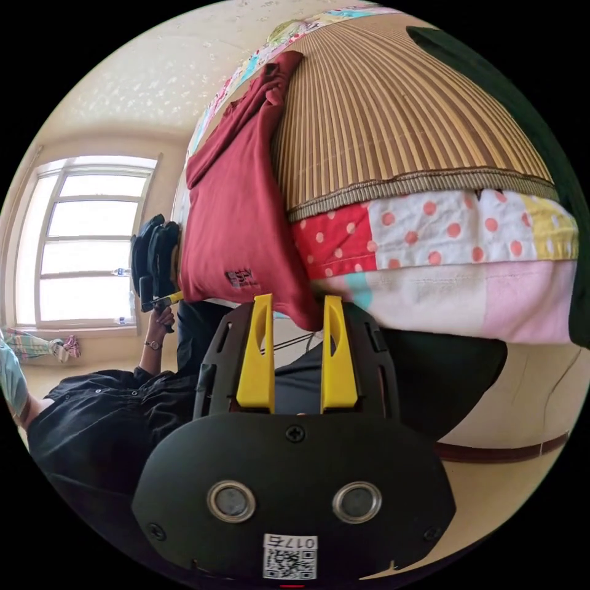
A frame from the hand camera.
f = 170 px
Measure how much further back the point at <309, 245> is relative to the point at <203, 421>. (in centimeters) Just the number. 12.9
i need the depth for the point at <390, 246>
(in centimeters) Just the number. 11.8
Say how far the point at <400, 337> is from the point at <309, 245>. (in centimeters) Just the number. 12.6
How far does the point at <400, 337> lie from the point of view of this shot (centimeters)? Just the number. 13.0
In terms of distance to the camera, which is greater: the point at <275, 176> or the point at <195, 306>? point at <195, 306>
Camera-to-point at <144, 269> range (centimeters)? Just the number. 66.1
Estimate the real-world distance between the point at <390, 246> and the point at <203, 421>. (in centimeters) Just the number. 15.5
